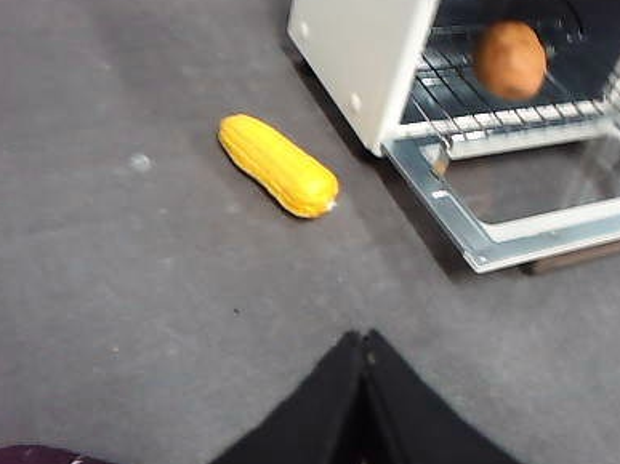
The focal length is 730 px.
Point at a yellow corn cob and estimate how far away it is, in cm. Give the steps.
Location: (301, 183)
Opposite edges: (260, 183), (294, 143)
Size in the image = √((294 − 260)² + (183 − 143)²) = 52 px
Physical size ≈ 4.4 cm
Distance = focal length × physical size ÷ size in the image = 730 × 4.4 ÷ 52 = 61.8 cm
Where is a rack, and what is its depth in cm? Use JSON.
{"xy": [475, 111], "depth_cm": 72.9}
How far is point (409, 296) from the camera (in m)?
0.565
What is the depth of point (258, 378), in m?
0.485
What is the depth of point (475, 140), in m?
0.661
